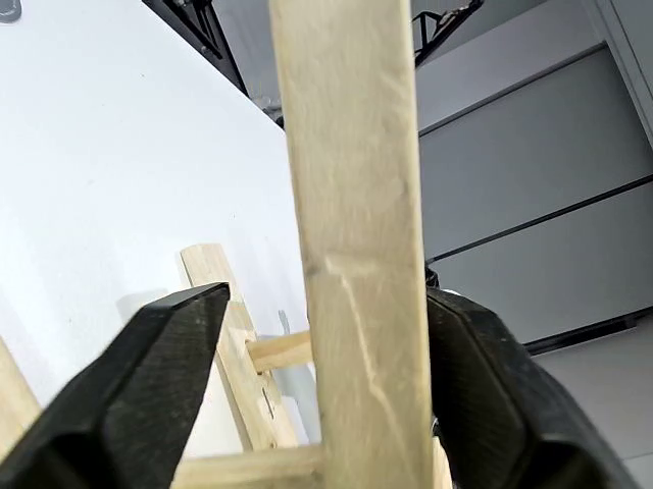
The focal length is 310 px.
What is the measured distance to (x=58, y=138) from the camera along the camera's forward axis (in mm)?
204

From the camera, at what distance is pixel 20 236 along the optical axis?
162mm

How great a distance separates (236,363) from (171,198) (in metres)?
0.163

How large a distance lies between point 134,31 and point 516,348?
45.4 cm

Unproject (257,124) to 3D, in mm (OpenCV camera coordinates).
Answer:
(-133, -275, 598)

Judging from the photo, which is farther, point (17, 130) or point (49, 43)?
point (49, 43)

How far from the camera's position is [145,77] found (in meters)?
0.322

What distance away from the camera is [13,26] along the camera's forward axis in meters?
0.199

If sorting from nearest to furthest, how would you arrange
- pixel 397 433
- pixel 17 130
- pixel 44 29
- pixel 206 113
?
pixel 397 433
pixel 17 130
pixel 44 29
pixel 206 113

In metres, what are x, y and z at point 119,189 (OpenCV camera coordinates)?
(-0.157, -0.059, 0.237)

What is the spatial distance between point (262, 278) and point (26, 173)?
0.243 metres

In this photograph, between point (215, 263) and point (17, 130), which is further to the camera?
point (215, 263)

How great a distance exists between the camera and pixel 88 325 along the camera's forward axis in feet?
0.583

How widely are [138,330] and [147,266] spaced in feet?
0.632

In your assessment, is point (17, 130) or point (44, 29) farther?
point (44, 29)

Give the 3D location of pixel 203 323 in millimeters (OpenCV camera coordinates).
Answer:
(-34, 16, 85)

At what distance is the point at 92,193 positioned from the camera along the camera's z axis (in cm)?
21.4

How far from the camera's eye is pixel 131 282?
21.5 centimetres

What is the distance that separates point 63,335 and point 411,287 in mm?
190

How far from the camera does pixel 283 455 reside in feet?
0.259

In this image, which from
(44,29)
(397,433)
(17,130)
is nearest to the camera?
(397,433)

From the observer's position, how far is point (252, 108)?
60.7 cm

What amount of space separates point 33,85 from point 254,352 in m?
0.249
